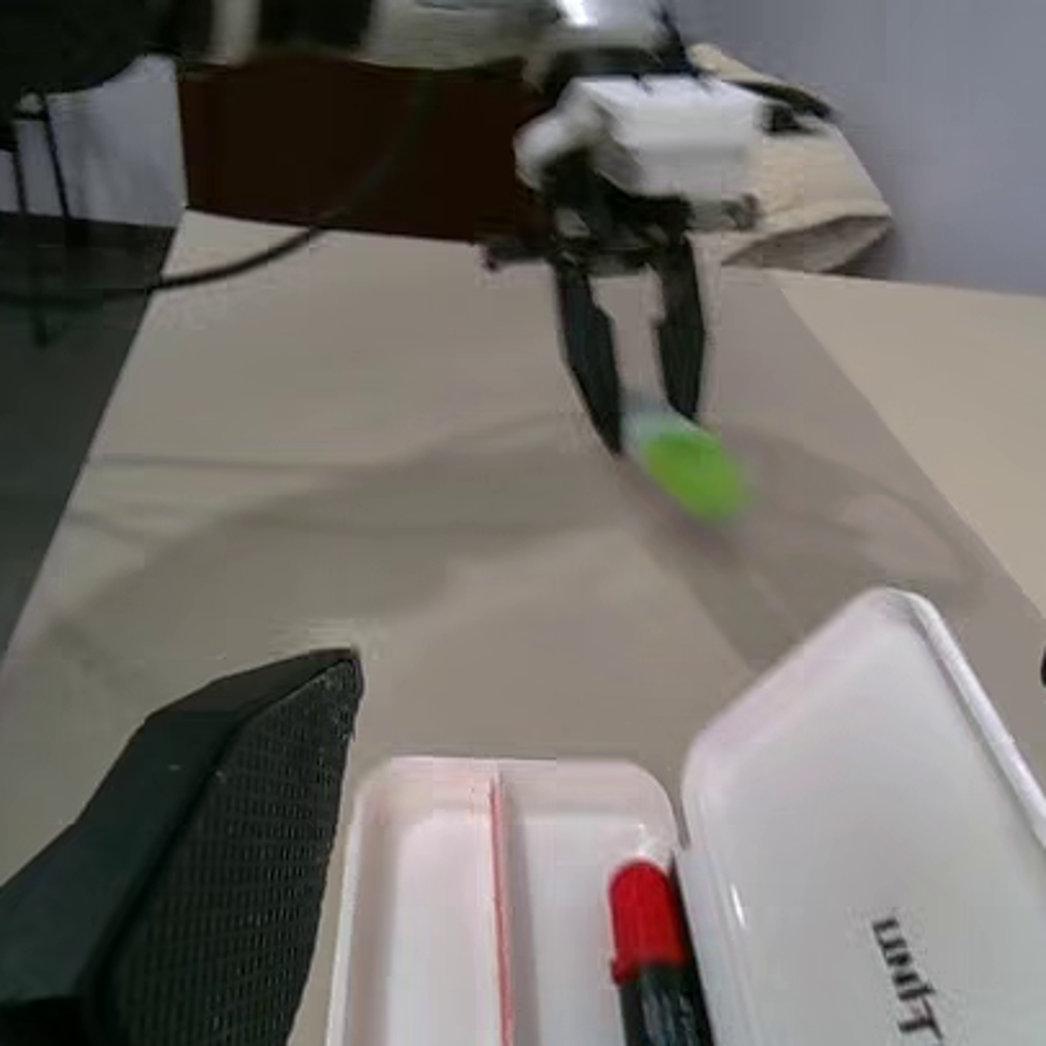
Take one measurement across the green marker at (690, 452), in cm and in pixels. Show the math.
Actual size ≈ 2.6 cm
Opposite edges: (660, 483), (709, 434)
Size in pixels = √((709 − 660)² + (483 − 434)²) = 69 px
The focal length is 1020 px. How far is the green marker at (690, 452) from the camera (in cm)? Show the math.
Distance from the camera = focal length × actual size ÷ size in pixels = 1020 × 2.6 ÷ 69 = 38.4 cm
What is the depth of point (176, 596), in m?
0.341
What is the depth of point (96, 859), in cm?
6.2
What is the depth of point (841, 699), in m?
0.250
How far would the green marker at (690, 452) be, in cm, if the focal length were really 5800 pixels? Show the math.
Distance from the camera = focal length × actual size ÷ size in pixels = 5800 × 2.6 ÷ 69 = 218.6 cm
